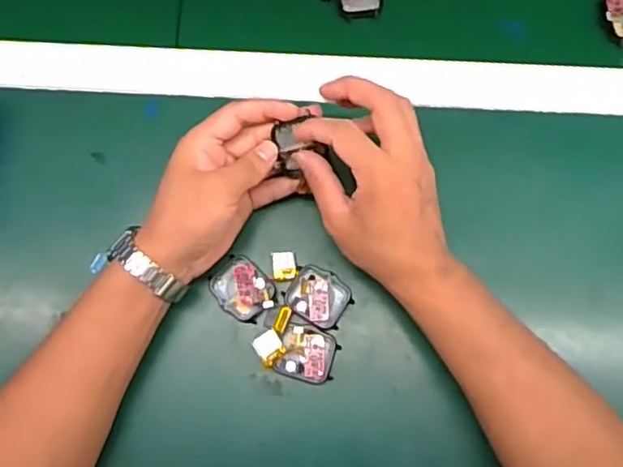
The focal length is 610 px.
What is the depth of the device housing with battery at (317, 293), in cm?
46.1
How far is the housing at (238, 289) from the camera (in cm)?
46.0
